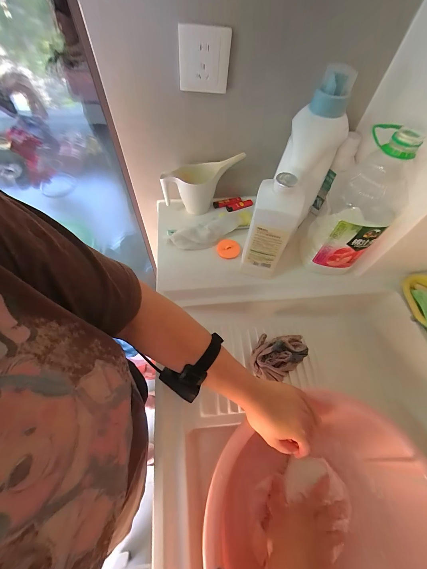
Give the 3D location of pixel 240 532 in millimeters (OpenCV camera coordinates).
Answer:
(44, 407, 392)

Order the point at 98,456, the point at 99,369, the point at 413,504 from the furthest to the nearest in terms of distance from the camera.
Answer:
the point at 413,504 > the point at 99,369 > the point at 98,456

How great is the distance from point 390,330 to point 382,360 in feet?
0.229

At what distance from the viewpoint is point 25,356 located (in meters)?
0.180

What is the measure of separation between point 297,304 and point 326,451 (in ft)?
1.025

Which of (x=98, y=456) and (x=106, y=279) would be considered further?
(x=106, y=279)

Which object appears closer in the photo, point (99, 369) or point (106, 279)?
point (99, 369)

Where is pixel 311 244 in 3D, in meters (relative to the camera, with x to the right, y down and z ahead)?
(0.247, -0.100, 0.603)

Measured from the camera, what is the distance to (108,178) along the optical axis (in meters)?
2.063

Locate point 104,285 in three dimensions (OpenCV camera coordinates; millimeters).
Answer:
(-129, 1, 282)

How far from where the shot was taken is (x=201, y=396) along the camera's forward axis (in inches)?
17.39

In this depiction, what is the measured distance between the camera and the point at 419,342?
0.517 metres

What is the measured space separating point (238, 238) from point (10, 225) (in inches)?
19.46

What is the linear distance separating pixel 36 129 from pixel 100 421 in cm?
260.2

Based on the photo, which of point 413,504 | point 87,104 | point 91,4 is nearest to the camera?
point 91,4

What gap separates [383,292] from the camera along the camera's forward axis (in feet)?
1.807

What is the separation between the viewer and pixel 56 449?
18.6 centimetres

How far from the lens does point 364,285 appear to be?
0.552 meters

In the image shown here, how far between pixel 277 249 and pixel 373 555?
0.556 m

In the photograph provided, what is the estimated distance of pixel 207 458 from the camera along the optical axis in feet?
1.451

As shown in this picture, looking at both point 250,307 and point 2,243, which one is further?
point 250,307

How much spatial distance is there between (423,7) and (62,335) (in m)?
0.695

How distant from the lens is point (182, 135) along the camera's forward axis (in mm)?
533
